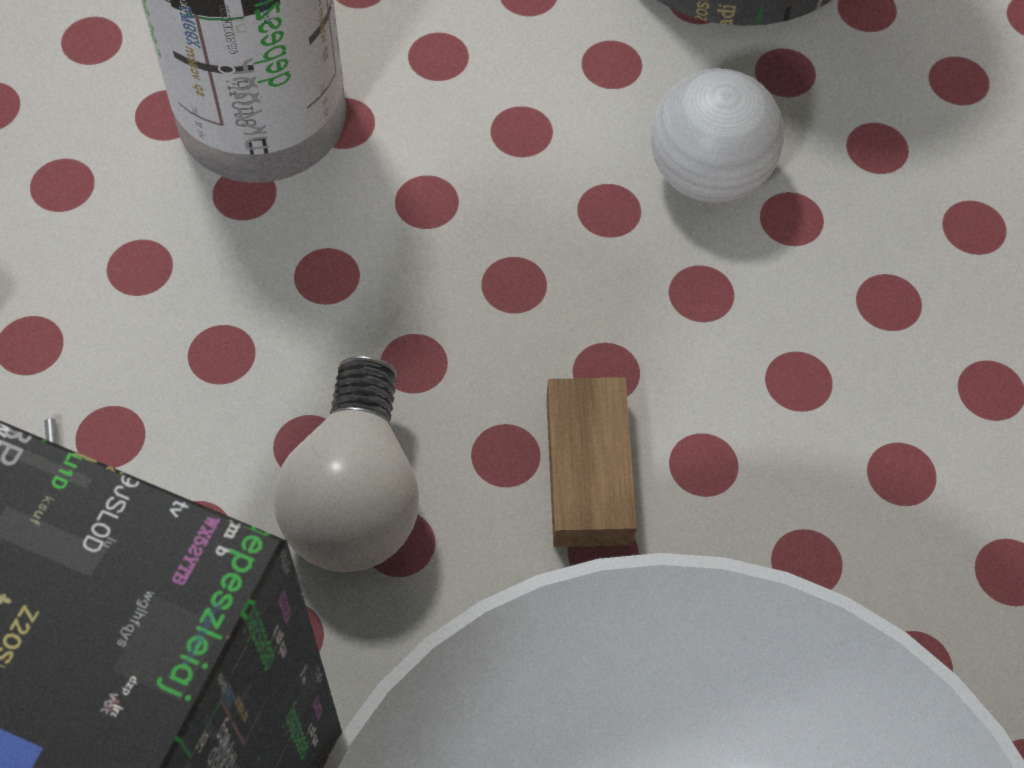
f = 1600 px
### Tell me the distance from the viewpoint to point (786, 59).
Around 51.9 centimeters.

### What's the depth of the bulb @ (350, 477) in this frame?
Around 40.8 centimeters.

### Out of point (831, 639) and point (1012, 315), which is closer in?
Point (831, 639).

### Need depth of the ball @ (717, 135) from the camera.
Around 46.1 centimeters.

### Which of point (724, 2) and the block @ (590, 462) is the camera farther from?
Point (724, 2).

